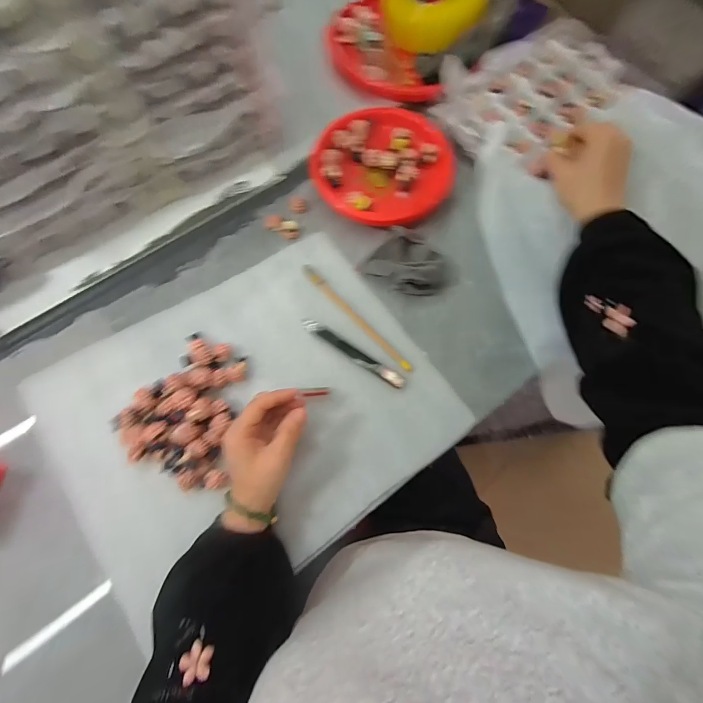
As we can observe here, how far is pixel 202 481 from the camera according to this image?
14.13 inches

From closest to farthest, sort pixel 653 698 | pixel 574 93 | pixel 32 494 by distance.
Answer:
pixel 653 698
pixel 32 494
pixel 574 93

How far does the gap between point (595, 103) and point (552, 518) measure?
38.12 inches

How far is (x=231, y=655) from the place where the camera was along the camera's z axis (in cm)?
28.2

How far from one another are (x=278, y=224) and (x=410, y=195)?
18.0 centimetres

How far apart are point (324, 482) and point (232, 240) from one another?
0.328 metres

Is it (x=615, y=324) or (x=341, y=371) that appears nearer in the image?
(x=615, y=324)

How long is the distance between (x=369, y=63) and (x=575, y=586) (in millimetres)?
685

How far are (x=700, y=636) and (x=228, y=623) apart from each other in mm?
314

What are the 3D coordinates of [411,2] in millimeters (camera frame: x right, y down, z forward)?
(91, -532, 522)

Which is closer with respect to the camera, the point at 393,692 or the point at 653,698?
the point at 653,698

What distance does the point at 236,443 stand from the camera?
0.313m

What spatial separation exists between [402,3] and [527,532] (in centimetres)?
123.1

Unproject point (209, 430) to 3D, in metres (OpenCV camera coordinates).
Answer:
(-0.151, 0.084, 0.364)

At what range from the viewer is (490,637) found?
21.3 cm

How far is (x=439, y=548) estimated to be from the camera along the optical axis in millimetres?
291

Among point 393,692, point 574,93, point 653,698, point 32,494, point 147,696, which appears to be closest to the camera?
point 653,698

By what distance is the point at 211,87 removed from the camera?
15.14 inches

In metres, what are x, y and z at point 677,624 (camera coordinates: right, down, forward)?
(0.163, 0.137, 0.172)

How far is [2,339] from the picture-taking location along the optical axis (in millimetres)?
414

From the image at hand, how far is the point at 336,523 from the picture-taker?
1.185ft

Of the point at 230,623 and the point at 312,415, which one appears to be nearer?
the point at 230,623

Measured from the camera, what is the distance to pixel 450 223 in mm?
446
